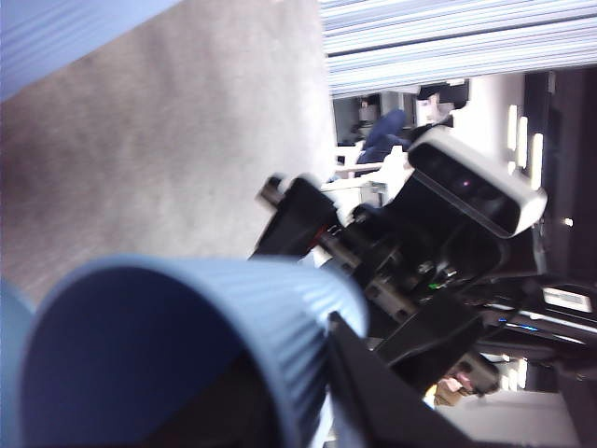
**Question:** Distance of the point at (157, 37) relative to the point at (187, 26) in mm? Number only.
**Answer:** 47

**Question:** Estimate how far the point at (104, 168) lies from the point at (122, 382) in the physical scene. Use mm. Number only.
**Answer:** 184

**Question:** If you stretched a string from the point at (431, 341) straight to the point at (289, 69), how long would it be in mm? Number only.
**Answer:** 490

